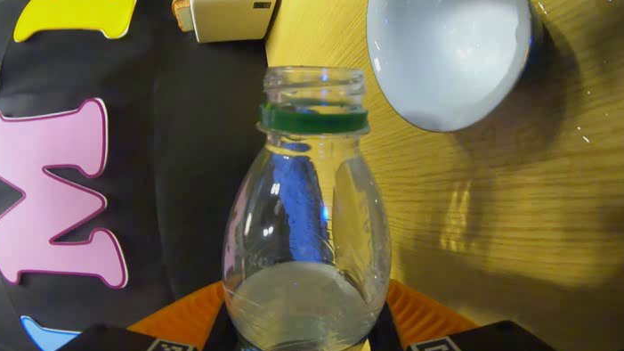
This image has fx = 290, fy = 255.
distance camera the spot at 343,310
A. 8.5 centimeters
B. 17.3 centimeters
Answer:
A. 8.5 centimeters
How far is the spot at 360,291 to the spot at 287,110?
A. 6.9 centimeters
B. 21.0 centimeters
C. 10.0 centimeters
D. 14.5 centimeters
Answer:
A. 6.9 centimeters
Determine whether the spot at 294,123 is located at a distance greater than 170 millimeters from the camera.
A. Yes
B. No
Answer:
B. No
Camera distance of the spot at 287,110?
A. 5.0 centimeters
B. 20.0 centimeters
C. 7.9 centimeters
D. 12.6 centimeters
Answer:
C. 7.9 centimeters
